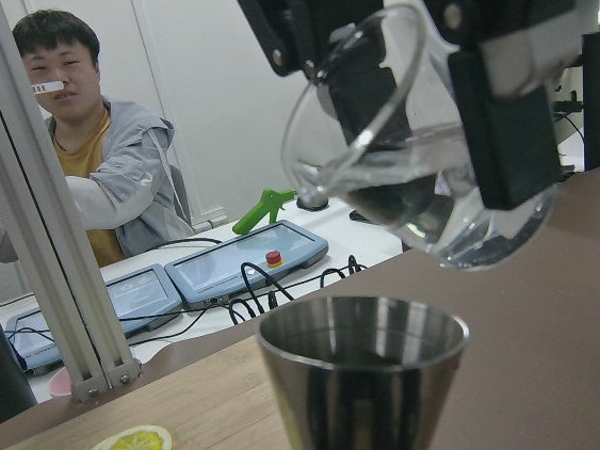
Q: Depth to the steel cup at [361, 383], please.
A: 13.5 centimeters
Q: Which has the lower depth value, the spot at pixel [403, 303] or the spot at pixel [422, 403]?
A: the spot at pixel [422, 403]
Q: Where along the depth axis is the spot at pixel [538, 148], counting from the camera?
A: 12.9 centimeters
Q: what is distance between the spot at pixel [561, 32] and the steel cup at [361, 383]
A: 9.9 centimeters
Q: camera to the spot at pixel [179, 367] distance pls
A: 54.3 centimeters
